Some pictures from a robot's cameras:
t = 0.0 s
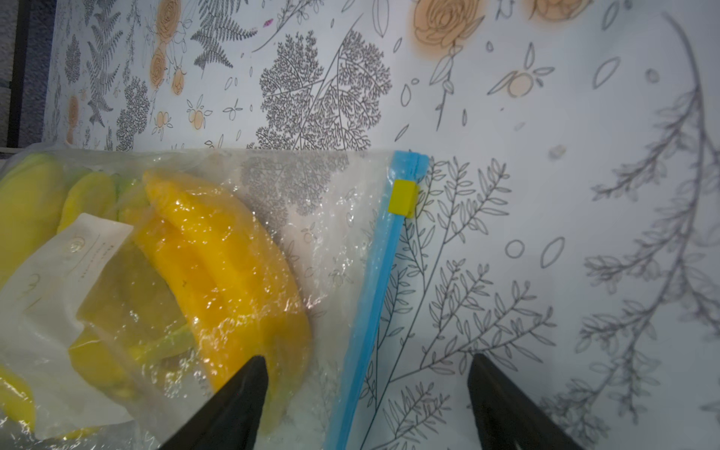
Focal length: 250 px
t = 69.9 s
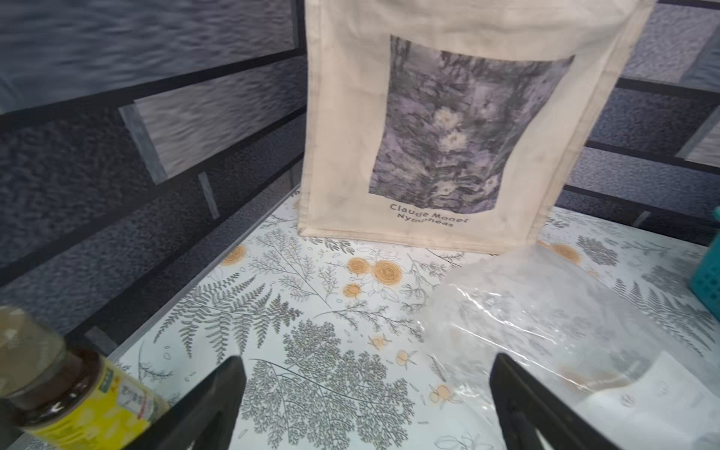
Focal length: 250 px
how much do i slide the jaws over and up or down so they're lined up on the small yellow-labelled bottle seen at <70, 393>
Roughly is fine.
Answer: 156 mm left and 48 mm down in the gripper's own frame.
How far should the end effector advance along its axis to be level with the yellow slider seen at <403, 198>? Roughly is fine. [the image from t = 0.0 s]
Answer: 36 mm from the fingertips.
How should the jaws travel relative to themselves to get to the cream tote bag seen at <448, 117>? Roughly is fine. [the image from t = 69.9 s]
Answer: Move the gripper 76 mm right, 65 mm up and 180 mm forward.
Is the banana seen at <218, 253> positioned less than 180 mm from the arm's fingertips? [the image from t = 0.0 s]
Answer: Yes
